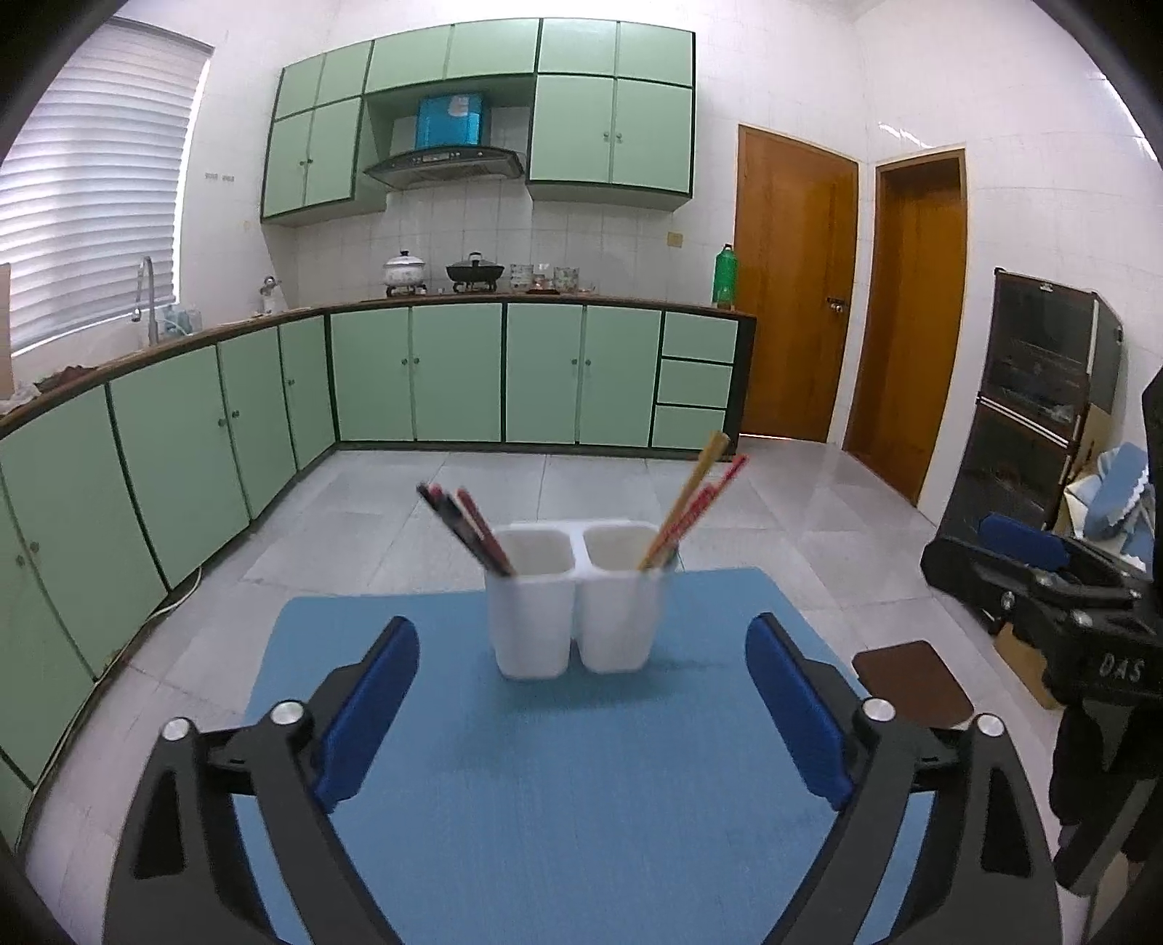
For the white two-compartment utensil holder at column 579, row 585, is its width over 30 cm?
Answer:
No
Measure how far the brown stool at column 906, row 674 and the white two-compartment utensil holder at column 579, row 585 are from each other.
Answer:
The distance is about 79.9 cm.
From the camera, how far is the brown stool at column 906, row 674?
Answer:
66.6 cm.
